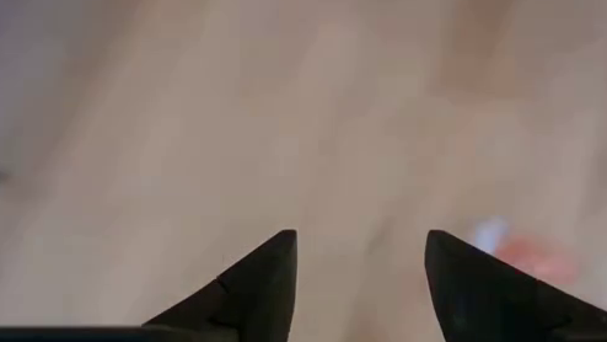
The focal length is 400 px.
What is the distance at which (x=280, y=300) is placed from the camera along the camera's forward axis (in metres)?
0.094

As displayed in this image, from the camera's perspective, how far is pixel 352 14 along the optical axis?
37.6 centimetres

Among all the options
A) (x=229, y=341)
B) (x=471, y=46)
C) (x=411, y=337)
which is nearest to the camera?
(x=229, y=341)

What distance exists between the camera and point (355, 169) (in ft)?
1.085

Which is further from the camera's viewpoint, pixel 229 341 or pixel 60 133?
pixel 60 133

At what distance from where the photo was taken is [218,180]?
0.319 m

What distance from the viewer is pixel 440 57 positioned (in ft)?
1.204

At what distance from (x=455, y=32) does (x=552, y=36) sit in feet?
0.280

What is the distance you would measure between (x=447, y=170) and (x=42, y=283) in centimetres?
32.5

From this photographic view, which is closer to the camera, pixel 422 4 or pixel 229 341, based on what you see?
pixel 229 341

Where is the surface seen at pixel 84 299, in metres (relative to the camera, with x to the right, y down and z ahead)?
(-0.156, 0.092, 0.286)

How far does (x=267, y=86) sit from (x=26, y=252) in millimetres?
221

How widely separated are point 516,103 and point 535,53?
49mm

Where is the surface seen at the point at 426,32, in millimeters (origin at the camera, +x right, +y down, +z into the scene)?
(116, -129, 372)

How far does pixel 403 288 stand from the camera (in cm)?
30.4

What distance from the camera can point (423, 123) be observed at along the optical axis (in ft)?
1.143

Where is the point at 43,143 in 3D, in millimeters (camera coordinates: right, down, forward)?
(-202, -21, 318)

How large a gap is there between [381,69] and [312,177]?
0.398 ft

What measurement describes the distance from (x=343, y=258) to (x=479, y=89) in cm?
20.2

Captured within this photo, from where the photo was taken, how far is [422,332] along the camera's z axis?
295mm

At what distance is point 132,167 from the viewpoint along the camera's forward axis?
317mm

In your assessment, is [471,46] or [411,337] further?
[471,46]

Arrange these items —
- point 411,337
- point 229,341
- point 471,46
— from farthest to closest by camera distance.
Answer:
point 471,46 > point 411,337 > point 229,341
